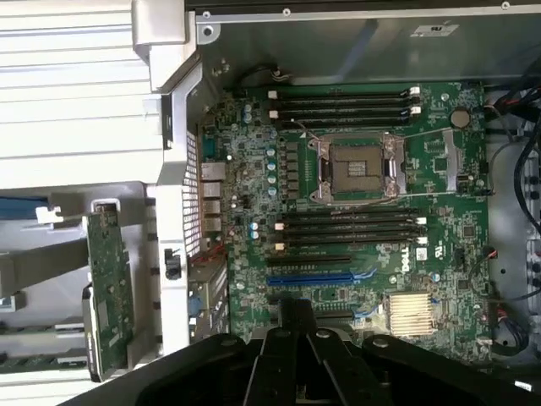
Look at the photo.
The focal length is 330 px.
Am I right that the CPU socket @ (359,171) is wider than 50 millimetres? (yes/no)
yes
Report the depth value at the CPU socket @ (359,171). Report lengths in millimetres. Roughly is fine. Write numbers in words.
three hundred fifty-five millimetres
